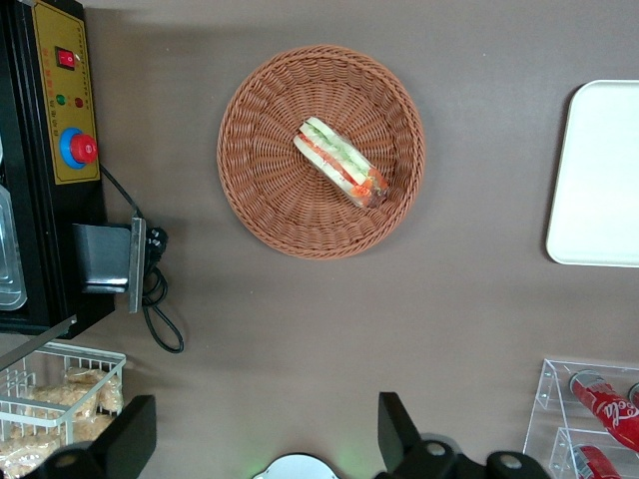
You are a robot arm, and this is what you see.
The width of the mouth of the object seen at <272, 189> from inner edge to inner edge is 27.5 cm.
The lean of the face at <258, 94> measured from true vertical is 29 deg.
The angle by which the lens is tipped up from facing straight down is 14 deg.
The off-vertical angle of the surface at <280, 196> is 89 deg.
